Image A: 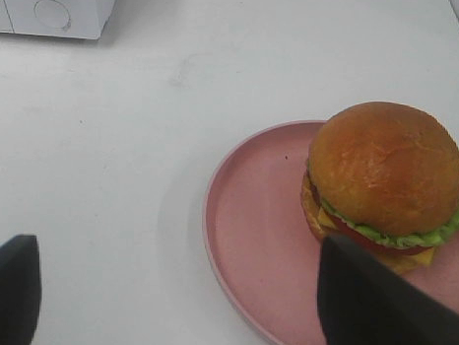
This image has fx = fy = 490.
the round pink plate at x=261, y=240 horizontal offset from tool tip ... 6.6 cm to the right
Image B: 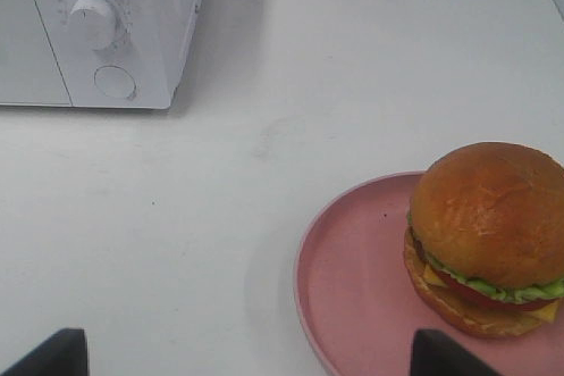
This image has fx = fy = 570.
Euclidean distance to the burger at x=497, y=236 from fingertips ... 24.5 cm
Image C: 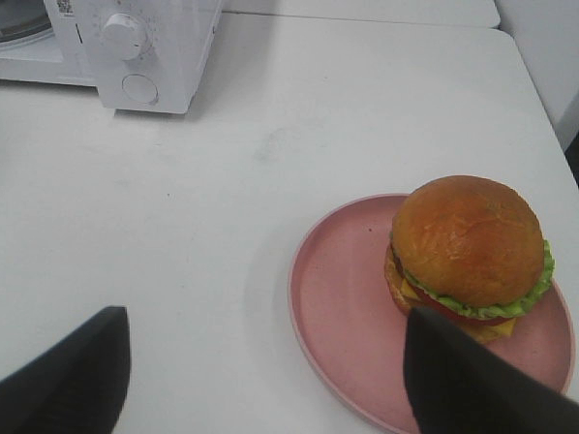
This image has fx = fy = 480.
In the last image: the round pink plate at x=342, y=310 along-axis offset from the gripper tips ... 22.2 cm
